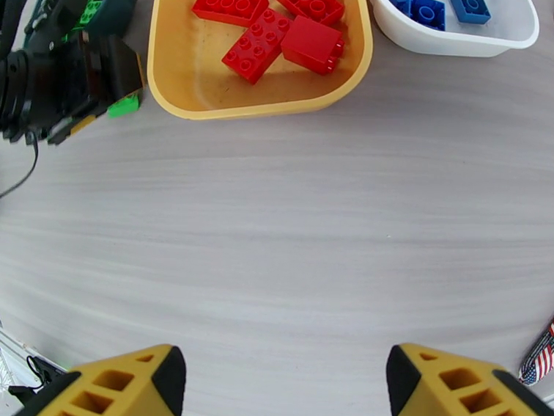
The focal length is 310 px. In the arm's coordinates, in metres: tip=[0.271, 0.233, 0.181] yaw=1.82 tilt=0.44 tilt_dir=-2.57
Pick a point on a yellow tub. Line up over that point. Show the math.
Yellow tub: at (256, 109)
Spot straight below the gripper: (323, 256)
Gap right in the picture ≈ -0.037 m
Gap up in the picture ≈ 0.105 m
Picture right, in the arm's axes = (cos(yaw), sin(yaw)) = (cos(1.82), sin(1.82)) = (-0.247, 0.969)
Picture up, in the arm's axes = (-sin(yaw), cos(yaw)) = (-0.969, -0.247)
Move = gap right × picture right + gap up × picture up = -0.037 × (-0.247, 0.969) + 0.105 × (-0.969, -0.247) = (-0.093, -0.062) m
Goal = tip + move = (0.271, 0.233) + (-0.093, -0.062) = (0.178, 0.171) m
Length of the move = √((-0.093)² + (-0.062)²) = 0.112 m
Lined up to begin with (within 0.02 m)? 0.112 ≥ 0.02, so no
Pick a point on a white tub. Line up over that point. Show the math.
White tub: at (454, 47)
Spot straight below the gripper: (323, 256)
Gap right in the picture ≈ 0.111 m
Gap up in the picture ≈ 0.170 m
Picture right, in the arm's axes = (cos(yaw), sin(yaw)) = (cos(1.82), sin(1.82)) = (-0.247, 0.969)
Picture up, in the arm's axes = (-sin(yaw), cos(yaw)) = (-0.969, -0.247)
Move = gap right × picture right + gap up × picture up = 0.111 × (-0.247, 0.969) + 0.170 × (-0.969, -0.247) = (-0.192, 0.066) m
Goal = tip + move = (0.271, 0.233) + (-0.192, 0.066) = (0.079, 0.299) m
Length of the move = √((-0.192)² + 0.066²) = 0.203 m
Lined up to begin with (within 0.02 m)? 0.203 ≥ 0.02, so no
